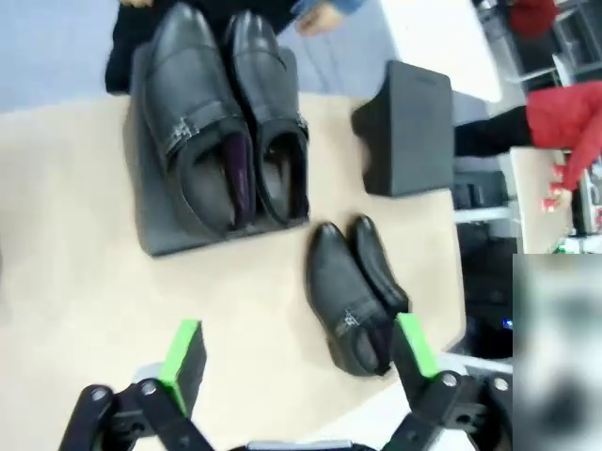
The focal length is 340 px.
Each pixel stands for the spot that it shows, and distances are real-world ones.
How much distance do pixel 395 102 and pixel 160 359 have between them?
1.886ft

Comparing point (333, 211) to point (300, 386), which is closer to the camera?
point (300, 386)

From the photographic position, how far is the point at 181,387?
0.340ft

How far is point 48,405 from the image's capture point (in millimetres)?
313

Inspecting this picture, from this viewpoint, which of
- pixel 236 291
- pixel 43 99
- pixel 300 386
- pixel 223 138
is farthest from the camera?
pixel 43 99

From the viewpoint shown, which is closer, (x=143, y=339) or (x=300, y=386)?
(x=143, y=339)

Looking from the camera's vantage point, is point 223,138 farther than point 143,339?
No

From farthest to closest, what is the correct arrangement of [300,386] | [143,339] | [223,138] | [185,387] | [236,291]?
[300,386]
[236,291]
[143,339]
[223,138]
[185,387]

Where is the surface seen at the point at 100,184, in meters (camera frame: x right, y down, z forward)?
(-0.260, -0.060, 0.388)

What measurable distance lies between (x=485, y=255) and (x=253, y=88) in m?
1.897

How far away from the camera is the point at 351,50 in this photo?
1740 millimetres

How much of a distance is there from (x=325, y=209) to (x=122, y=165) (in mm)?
345

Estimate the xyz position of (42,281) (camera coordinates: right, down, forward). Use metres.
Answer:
(-0.320, 0.063, 0.335)

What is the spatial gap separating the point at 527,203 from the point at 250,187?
5.511 ft

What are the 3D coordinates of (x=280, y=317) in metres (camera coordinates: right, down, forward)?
(-0.032, 0.138, 0.535)

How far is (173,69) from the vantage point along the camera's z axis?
0.301 m

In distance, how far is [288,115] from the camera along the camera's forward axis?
14.44 inches

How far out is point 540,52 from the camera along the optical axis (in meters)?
2.943

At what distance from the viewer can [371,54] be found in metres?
1.834

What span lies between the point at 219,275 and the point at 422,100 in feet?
1.719

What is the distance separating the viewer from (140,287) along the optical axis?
411 millimetres

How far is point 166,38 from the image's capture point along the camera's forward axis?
0.993ft

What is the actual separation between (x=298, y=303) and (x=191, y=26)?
17.12 inches
